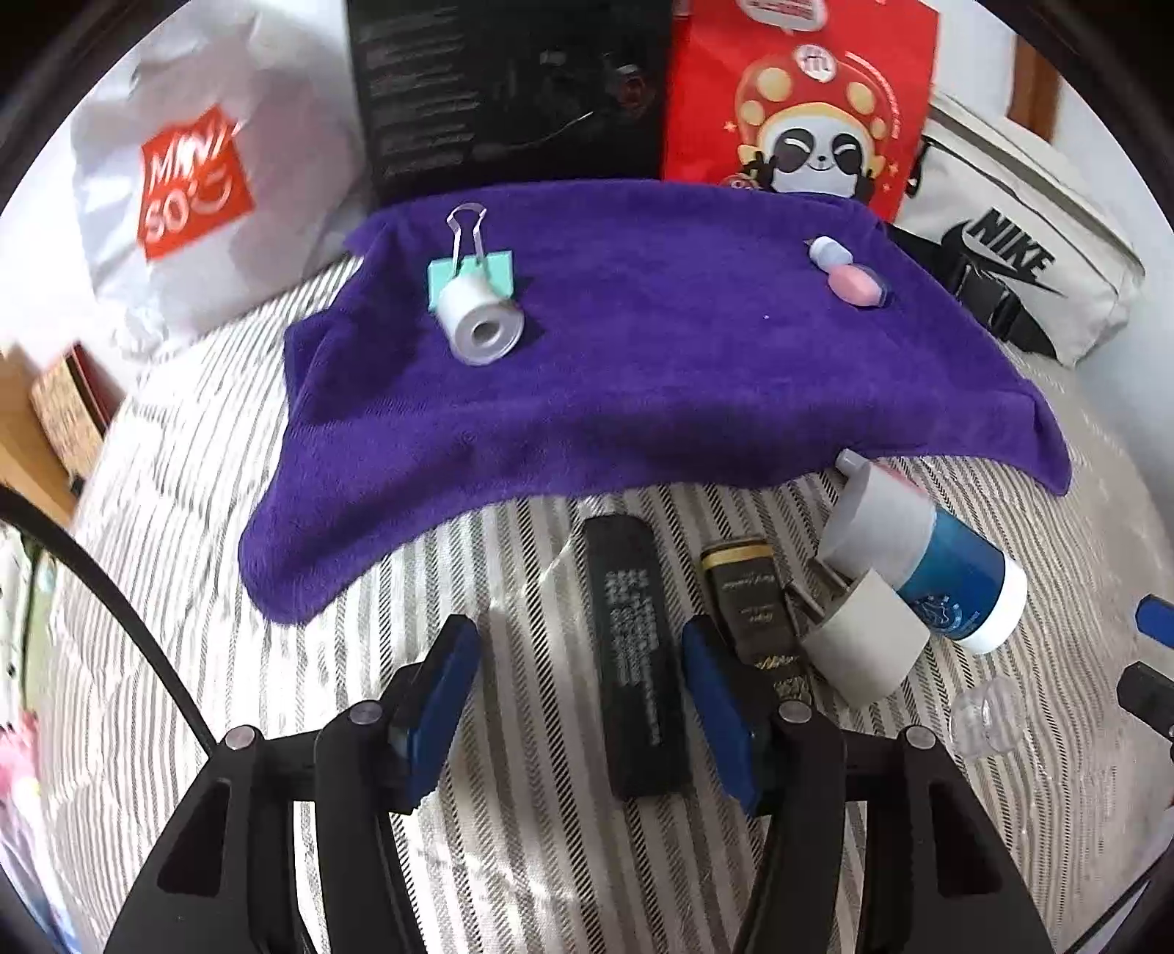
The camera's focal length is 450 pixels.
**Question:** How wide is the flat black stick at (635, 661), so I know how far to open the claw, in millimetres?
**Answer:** 21 millimetres.

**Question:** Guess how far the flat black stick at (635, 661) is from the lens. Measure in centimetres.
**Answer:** 11.1 centimetres.

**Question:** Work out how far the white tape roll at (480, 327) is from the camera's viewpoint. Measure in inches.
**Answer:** 6.6 inches.

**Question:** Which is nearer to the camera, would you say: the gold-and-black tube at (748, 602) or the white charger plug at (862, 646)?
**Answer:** The white charger plug.

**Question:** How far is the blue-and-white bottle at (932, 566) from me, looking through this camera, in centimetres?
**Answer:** 10.1 centimetres.

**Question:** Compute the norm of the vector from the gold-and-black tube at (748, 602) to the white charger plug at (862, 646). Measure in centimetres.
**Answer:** 3.5 centimetres.

